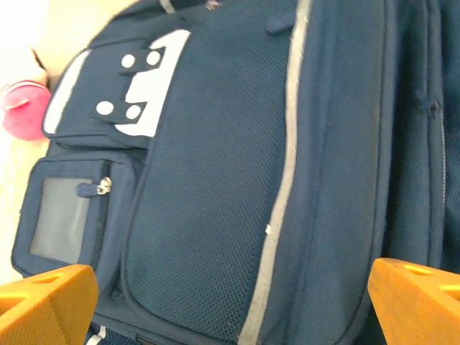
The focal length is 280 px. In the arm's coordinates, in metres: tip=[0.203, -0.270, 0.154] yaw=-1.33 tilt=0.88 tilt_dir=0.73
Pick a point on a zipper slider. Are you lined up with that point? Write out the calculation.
Zipper slider: pixel (85, 190)
Where the gripper would land if lowered vertically: (291, 270)
Error right in the image ≈ -0.182 m
Error up in the image ≈ 0.062 m
Image right, in the arm's axes = (cos(yaw), sin(yaw)) = (cos(-1.33), sin(-1.33)) = (0.238, -0.971)
Image up, in the arm's axes = (-sin(yaw), cos(yaw)) = (0.971, 0.238)
Move = error right × image right + error up × image up = -0.182 × (0.238, -0.971) + 0.062 × (0.971, 0.238) = (0.017, 0.191) m
Target = tip + move = (0.203, -0.270) + (0.017, 0.191) = (0.220, -0.079) m
Length of the move = √(0.017² + 0.191²) = 0.192 m
Lined up (within 0.02 m)? 0.192 ≥ 0.02, so no
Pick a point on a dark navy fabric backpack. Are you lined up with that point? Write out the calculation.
Dark navy fabric backpack: pixel (249, 149)
Where the gripper would land if lowered vertically: (291, 270)
Error right in the image ≈ -0.022 m
Error up in the image ≈ 0.069 m
Image right, in the arm's axes = (cos(yaw), sin(yaw)) = (cos(-1.33), sin(-1.33)) = (0.238, -0.971)
Image up, in the arm's axes = (-sin(yaw), cos(yaw)) = (0.971, 0.238)
Move = error right × image right + error up × image up = -0.022 × (0.238, -0.971) + 0.069 × (0.971, 0.238) = (0.062, 0.038) m
Target = tip + move = (0.203, -0.270) + (0.062, 0.038) = (0.265, -0.232) m
Length of the move = √(0.062² + 0.038²) = 0.073 m
Lined up (within 0.02 m)? 0.073 ≥ 0.02, so no
